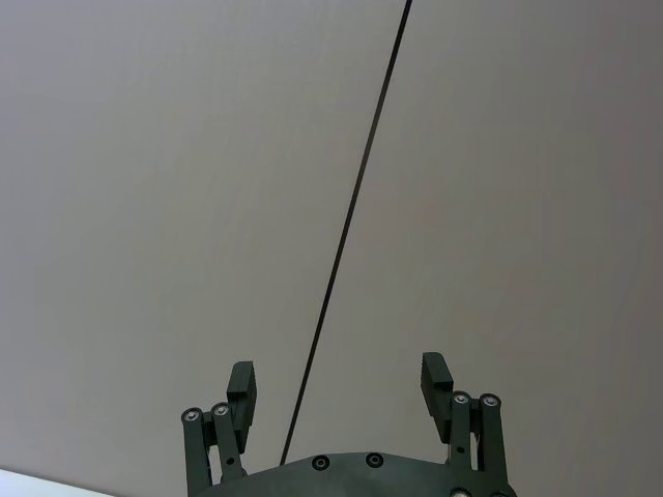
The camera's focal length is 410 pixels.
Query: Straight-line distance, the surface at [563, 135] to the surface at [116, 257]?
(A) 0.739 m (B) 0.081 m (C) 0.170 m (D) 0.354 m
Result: (D)
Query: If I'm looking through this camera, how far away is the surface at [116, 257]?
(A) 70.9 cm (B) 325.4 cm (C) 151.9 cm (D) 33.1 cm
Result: (D)
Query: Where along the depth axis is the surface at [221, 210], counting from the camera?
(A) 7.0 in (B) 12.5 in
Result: (B)
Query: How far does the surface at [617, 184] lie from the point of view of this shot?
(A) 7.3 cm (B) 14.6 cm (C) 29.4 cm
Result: (C)
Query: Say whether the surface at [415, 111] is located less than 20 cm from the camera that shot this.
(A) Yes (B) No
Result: (B)
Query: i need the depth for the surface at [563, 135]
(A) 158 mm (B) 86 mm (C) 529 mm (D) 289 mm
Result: (D)
